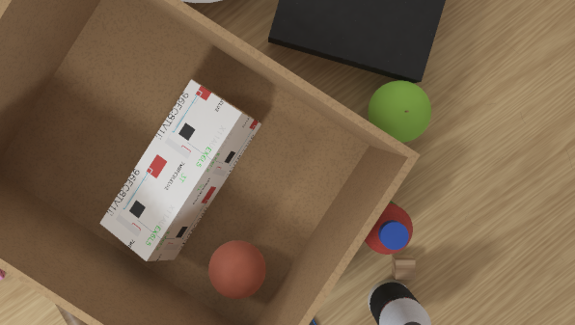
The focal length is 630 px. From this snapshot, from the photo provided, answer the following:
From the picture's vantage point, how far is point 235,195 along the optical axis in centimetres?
79.6

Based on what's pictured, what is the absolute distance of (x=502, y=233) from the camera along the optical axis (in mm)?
815

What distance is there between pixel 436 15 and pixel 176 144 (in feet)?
1.11

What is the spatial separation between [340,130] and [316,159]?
47 millimetres

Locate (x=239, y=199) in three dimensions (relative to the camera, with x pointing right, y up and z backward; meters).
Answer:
(-0.061, -0.046, -0.797)

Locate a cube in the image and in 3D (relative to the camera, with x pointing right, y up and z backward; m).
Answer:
(403, 267), at (0.143, -0.130, -0.788)

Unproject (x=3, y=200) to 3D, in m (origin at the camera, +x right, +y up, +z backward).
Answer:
(-0.327, -0.044, -0.709)

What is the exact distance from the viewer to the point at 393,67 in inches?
29.24

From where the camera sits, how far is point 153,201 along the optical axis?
71.1 cm

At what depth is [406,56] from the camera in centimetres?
74.2

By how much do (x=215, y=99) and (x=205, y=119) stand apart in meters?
0.03

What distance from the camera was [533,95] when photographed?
802 mm

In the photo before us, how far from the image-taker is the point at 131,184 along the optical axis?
0.72m

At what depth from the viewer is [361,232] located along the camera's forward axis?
585 millimetres

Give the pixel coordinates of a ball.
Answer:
[236,269]
